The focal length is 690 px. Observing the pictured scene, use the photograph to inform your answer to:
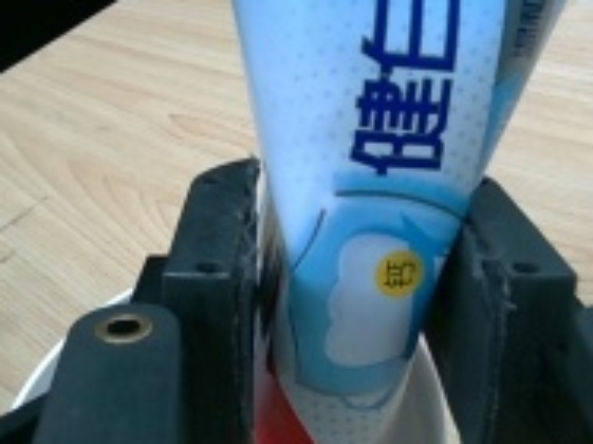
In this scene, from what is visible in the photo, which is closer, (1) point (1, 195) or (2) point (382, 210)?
(2) point (382, 210)

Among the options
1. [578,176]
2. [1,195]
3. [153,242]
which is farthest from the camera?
[1,195]

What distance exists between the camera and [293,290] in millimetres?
83

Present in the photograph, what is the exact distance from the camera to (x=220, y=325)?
0.253ft

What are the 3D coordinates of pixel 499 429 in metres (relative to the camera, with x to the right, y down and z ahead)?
(0.023, 0.024, 0.081)

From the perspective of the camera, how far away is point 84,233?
1.043 feet

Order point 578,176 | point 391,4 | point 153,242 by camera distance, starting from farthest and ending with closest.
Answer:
point 153,242, point 578,176, point 391,4

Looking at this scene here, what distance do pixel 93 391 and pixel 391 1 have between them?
47 millimetres

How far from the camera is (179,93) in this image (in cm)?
39.4

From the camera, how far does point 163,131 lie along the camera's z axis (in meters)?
0.367

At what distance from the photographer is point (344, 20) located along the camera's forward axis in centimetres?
7.0

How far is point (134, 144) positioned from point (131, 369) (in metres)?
0.312

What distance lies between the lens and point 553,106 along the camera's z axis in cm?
31.7

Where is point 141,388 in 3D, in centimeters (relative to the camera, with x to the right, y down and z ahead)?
(-1.4, 1.5, 6.3)

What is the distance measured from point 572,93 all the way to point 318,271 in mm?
279

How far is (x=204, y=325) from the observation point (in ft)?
0.252

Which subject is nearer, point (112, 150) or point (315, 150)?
point (315, 150)

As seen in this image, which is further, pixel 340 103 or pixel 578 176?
pixel 578 176

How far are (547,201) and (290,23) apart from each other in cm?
22.7

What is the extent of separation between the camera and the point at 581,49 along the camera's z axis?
0.344 m

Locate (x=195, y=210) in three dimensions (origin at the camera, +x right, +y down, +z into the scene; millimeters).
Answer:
(-13, -2, 88)

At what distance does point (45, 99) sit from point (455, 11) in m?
0.393

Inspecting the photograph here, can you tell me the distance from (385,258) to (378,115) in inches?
0.68
